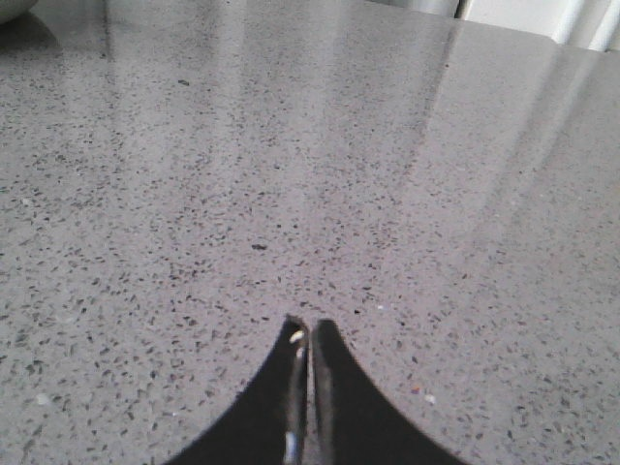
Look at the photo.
measured depth of the spot at (208, 43): 379 millimetres.
estimated depth of the spot at (17, 345): 146 millimetres.
the spot at (443, 170) camera depth: 283 millimetres.
range to the spot at (485, 244): 231 millimetres.
range delta the spot at (183, 55) minus the spot at (219, 192): 124 millimetres.
